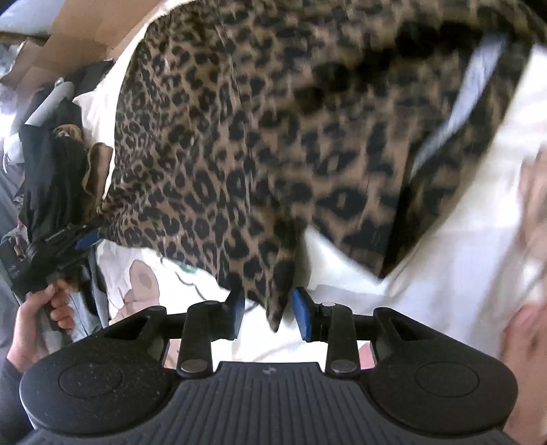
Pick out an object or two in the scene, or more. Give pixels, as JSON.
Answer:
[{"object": "cloth", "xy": [274, 137]}]

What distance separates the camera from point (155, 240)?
29.4 centimetres

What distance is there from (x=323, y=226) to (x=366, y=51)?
0.129 metres

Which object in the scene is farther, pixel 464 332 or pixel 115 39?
pixel 115 39

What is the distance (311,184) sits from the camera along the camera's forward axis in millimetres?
171

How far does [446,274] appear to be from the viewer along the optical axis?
0.140 m

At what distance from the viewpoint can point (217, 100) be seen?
23.0 centimetres

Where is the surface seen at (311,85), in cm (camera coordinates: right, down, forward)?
(2.7, -10.4, 16.0)

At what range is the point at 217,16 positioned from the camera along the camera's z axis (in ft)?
0.709

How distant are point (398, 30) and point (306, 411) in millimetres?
201

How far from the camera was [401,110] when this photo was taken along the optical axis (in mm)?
138

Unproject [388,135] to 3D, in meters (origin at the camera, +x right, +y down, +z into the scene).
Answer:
(0.073, -0.060, 0.142)

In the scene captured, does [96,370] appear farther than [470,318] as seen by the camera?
No

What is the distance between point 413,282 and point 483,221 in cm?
6.5

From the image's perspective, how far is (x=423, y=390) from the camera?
42 mm

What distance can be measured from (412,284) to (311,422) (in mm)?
144

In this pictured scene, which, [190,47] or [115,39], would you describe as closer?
[190,47]

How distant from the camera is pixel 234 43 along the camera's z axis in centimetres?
19.8
